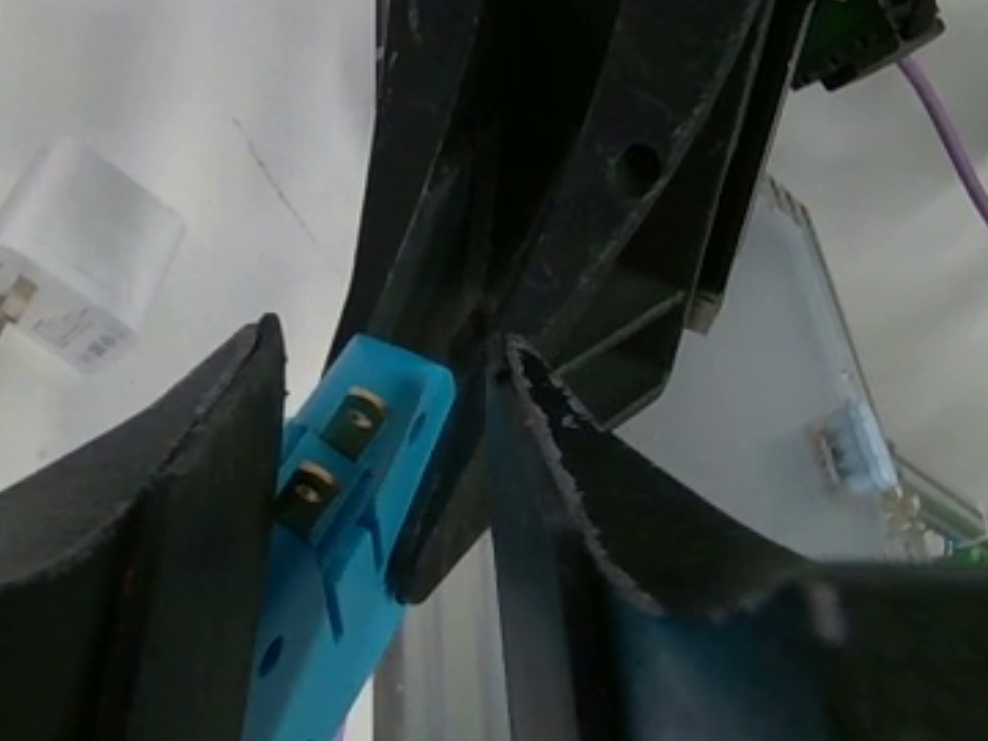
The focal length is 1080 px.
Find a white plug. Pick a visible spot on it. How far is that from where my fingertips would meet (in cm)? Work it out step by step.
Where the fingertips would meet: pixel (384, 354), depth ≈ 14.9 cm
White plug: pixel (67, 267), depth ≈ 32.8 cm
Ahead = object depth − fingertip depth = 32.8 − 14.9 = 17.9 cm
Right of the fingertips ≈ -10.4 cm
Down from the fingertips ≈ -0.5 cm
Distance = √(ahead² + right² + down²) = √(17.9² + (-10.4)² + (-0.5)²) = 20.7 cm
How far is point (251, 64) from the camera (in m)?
0.51
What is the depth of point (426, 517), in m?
0.17
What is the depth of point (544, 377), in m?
0.12
